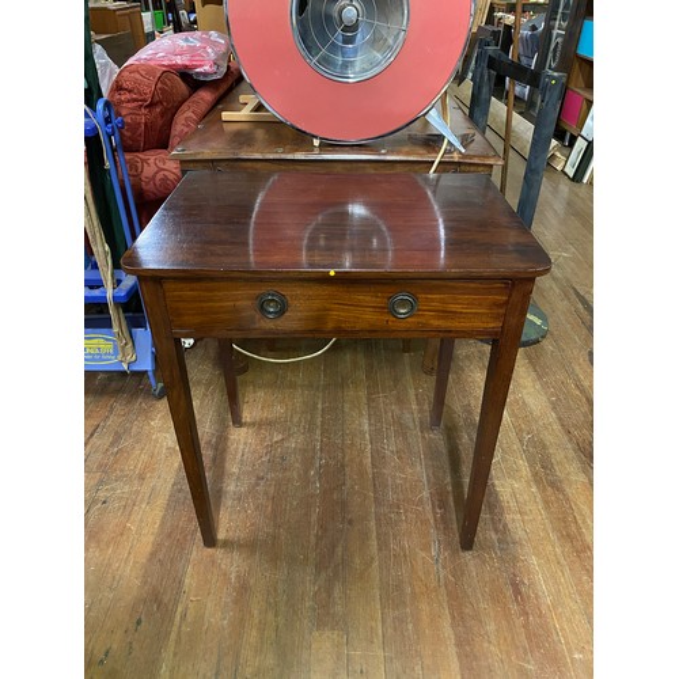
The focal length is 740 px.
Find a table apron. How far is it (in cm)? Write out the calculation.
Location: (337, 307)
Opposite edges: (166, 307), (505, 307)
Span in pixels = 505 − 166 = 339 px
Physical span ≈ 61.3 cm
Depth = focal length × physical span ÷ span in pixels = 740 × 61.3 ÷ 339 = 133.8 cm
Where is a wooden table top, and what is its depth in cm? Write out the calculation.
Location: (338, 228)
Opposite edges: (147, 228), (530, 232)
Span in pixels = √((530 − 147)² + (232 − 228)²) = 383 px
Physical span ≈ 72.1 cm
Depth = focal length × physical span ÷ span in pixels = 740 × 72.1 ÷ 383 = 139.3 cm
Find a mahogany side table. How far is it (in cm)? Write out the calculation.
Location: (338, 281)
Opposite edges: (122, 265), (534, 281)
Span in pixels = √((534 − 122)² + (281 − 265)²) = 412 px
Physical span ≈ 75.2 cm
Depth = focal length × physical span ÷ span in pixels = 740 × 75.2 ÷ 412 = 135.1 cm
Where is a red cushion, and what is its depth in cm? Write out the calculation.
Location: (147, 103)
Opposite edges: (141, 150), (151, 65)
Span in pixels = √((151 − 141)² + (150 − 65)²) = 86 px
Physical span ≈ 26.2 cm
Depth = focal length × physical span ÷ span in pixels = 740 × 26.2 ÷ 86 = 225.4 cm
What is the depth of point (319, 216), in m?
1.44
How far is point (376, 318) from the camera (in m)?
1.36
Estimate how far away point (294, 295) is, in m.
1.33
